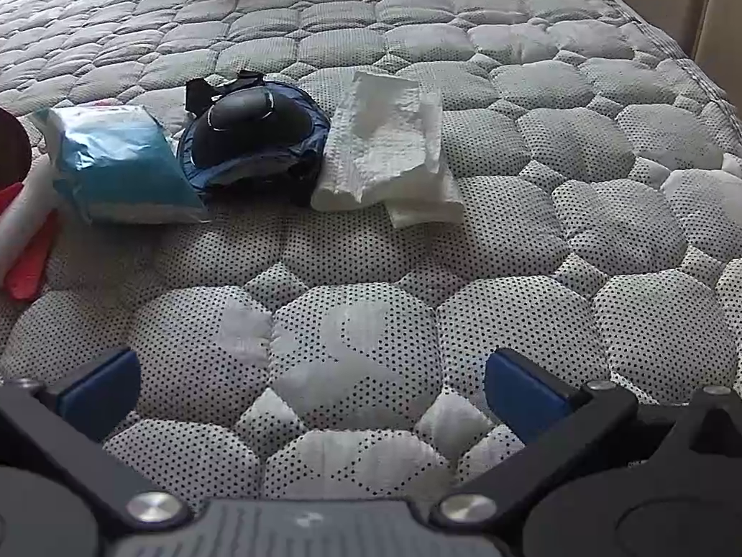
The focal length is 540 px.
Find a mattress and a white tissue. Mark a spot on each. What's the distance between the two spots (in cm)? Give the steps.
Mattress: at (634, 242), depth ≈ 23.1 cm
White tissue: at (382, 148), depth ≈ 27.4 cm
Gap across the image ≈ 13.2 cm
Depth gap = 27.4 − 23.1 = 4.3 cm
Distance = √(gap across the image² + depth gap²) = √(13.2² + 4.3²) = 13.9 cm
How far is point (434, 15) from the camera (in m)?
0.44
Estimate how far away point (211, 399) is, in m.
0.21
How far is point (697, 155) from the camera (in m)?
0.27
